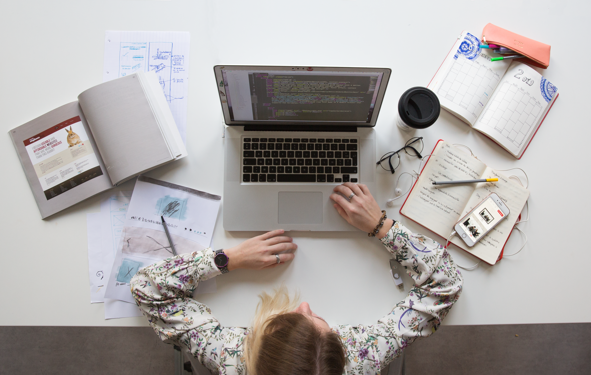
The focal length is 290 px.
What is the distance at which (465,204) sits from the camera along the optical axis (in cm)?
91

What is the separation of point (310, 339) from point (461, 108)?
82 centimetres

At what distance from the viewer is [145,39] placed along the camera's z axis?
3.12ft

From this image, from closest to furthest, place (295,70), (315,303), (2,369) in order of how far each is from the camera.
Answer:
(295,70) → (315,303) → (2,369)

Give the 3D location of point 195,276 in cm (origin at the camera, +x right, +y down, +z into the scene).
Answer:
(-28, 25, 81)

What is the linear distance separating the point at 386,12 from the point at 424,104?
1.22ft

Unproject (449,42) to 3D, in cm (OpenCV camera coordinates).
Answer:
(51, -49, 97)

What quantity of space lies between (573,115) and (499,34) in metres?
0.37

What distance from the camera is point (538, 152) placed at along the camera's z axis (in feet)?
3.10

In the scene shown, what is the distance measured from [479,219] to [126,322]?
1102 mm

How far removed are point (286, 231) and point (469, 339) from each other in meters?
1.17

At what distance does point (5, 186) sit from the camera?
2.97 ft

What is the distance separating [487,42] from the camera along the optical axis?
3.08ft

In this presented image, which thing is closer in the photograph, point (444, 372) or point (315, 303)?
point (315, 303)

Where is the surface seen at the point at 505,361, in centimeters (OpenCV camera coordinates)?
(101, 83, 139)

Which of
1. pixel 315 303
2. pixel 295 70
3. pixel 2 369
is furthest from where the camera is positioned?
pixel 2 369

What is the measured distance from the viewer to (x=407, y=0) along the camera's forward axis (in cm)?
97

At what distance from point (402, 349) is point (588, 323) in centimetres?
118

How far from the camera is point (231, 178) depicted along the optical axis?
873mm

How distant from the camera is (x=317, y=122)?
0.88m

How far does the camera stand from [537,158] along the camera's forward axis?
942 mm

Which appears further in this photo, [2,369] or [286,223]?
[2,369]
